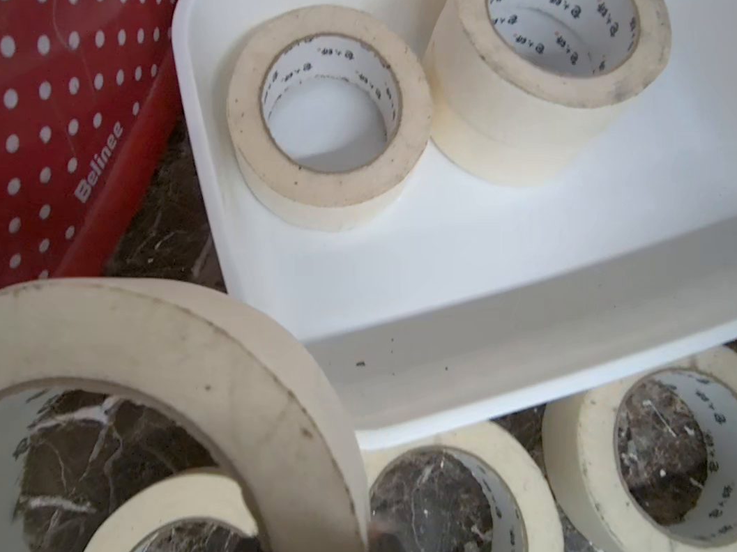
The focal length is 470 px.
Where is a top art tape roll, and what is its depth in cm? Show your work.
Position in the image: (323, 41)
Endpoints: (235, 66), (414, 165)
Size in pixels = √((414 − 235)² + (165 − 66)²) = 205 px
Real size ≈ 11.4 cm
Distance = focal length × real size / size in pixels = 470 × 11.4 / 205 = 26.1 cm
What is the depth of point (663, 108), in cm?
31.9
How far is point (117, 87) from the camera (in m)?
0.230
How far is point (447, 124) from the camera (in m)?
0.279
